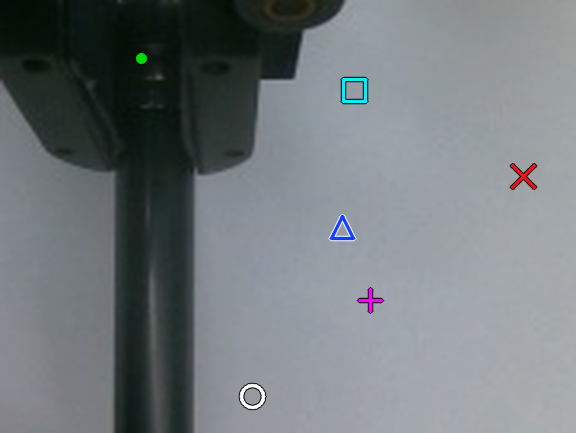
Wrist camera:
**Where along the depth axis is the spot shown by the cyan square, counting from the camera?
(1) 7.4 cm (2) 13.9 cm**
2

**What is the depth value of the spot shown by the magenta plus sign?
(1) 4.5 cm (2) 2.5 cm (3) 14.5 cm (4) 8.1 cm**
3

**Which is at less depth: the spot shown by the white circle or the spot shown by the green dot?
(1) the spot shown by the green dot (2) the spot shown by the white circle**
1

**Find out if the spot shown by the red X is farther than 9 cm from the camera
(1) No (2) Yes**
2

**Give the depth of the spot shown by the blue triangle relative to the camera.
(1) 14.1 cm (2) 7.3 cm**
1

